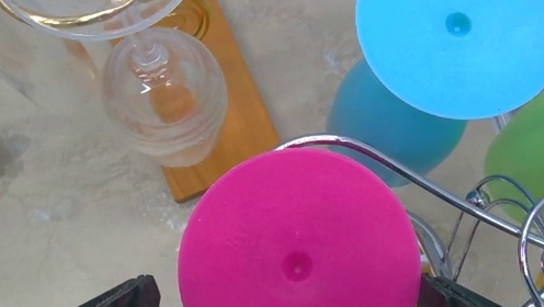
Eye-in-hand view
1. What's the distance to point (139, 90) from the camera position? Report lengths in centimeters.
About 24.9 centimeters.
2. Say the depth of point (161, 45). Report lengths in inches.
Its depth is about 9.6 inches.
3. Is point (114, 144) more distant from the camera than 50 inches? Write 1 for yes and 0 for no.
0
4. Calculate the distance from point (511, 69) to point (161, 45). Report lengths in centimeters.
Just about 16.1 centimeters.
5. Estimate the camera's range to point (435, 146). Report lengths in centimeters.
I'd say 25.4 centimeters.
